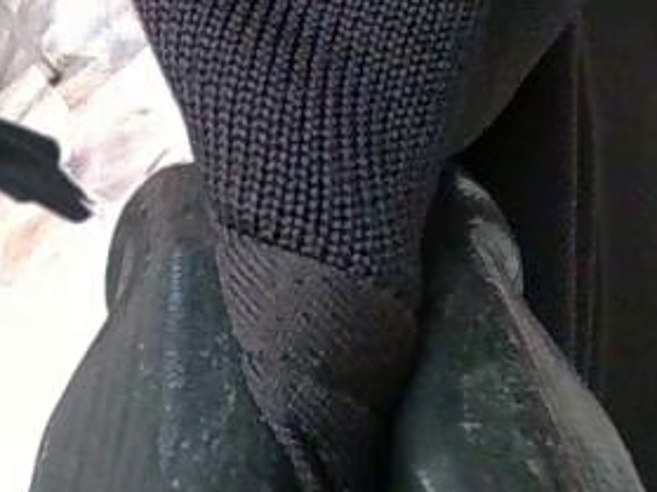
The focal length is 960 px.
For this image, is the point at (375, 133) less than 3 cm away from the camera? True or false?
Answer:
False
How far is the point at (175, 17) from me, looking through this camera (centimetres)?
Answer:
6.5 cm
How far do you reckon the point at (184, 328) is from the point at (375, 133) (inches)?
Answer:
0.7 in
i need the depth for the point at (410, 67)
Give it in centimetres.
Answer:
6.5 cm
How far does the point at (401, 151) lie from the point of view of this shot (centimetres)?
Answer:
6.4 cm
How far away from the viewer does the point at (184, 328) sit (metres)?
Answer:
0.061 m
